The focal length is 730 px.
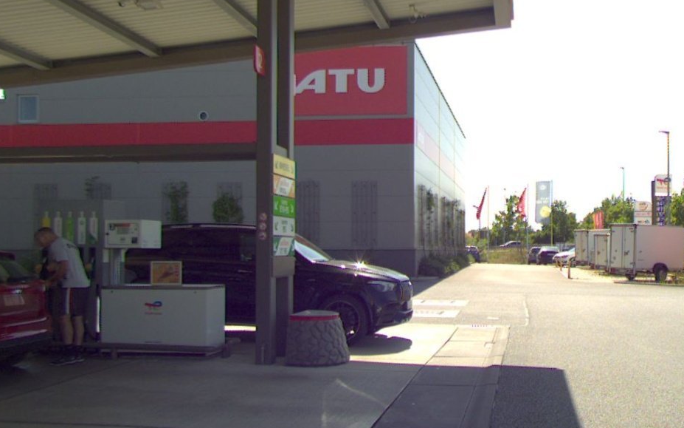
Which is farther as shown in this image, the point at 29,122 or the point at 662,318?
the point at 29,122

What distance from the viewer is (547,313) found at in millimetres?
16093

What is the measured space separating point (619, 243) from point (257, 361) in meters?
24.7

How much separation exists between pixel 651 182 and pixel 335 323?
46.5 m

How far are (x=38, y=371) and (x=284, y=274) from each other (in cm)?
300

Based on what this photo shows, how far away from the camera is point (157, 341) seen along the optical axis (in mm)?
9914

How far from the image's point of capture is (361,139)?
97.7 feet

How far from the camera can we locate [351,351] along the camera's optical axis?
10493 mm

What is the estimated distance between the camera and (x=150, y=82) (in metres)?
32.1

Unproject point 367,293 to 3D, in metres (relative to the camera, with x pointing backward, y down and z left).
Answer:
(-11.13, 1.15, -0.41)

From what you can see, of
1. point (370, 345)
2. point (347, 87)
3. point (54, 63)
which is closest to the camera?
point (370, 345)

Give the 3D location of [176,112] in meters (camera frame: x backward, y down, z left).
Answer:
(-31.73, -3.98, 6.62)

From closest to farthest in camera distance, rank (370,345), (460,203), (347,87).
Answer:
(370,345) → (347,87) → (460,203)

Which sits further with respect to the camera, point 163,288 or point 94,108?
point 94,108

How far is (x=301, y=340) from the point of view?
922 cm

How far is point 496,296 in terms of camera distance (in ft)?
69.5

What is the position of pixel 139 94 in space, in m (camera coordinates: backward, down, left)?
(-32.19, -4.72, 8.20)

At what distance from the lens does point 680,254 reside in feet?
99.6

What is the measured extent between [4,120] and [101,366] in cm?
2731

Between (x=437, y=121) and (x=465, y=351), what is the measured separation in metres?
27.3

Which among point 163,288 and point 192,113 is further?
point 192,113

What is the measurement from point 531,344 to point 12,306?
701 cm

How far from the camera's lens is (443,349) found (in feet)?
35.5
